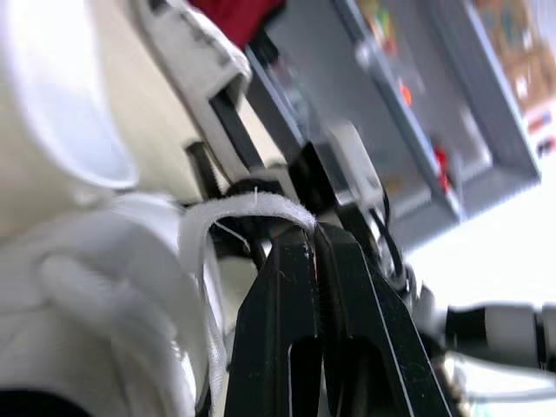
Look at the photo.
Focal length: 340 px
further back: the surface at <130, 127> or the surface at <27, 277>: The surface at <130, 127>
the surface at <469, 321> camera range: 33.4 centimetres
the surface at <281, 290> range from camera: 6.5 centimetres
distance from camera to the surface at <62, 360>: 10.5 centimetres
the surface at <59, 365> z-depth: 10.5 centimetres
